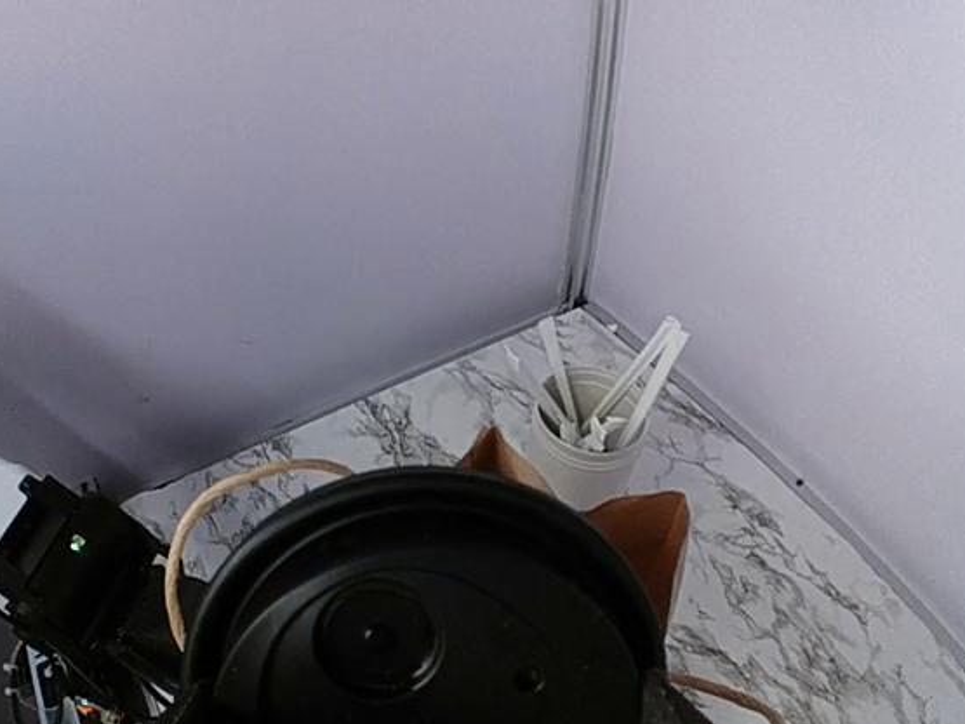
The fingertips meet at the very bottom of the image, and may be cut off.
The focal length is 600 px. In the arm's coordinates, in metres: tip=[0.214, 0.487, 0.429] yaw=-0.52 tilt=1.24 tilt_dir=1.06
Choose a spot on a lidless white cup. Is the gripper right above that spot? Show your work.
Lidless white cup: at (583, 477)
Where the gripper would land: (427, 717)
Offset right in the image ~ 0.130 m
Offset up in the image ~ 0.283 m
Image right, in the arm's axes = (cos(yaw), sin(yaw)) = (cos(-0.52), sin(-0.52)) = (0.868, -0.497)
Image up, in the arm's axes = (-sin(yaw), cos(yaw)) = (0.497, 0.868)
Move = offset right * image right + offset up * image up = 0.130 * (0.868, -0.497) + 0.283 * (0.497, 0.868) = (0.253, 0.181) m
New position = tip + move = (0.214, 0.487) + (0.253, 0.181) = (0.467, 0.668) m
Length of the move = sqrt(0.253**2 + 0.181**2) = 0.311 m
Lined up (within 0.02 m)? 0.311 >= 0.02, so no
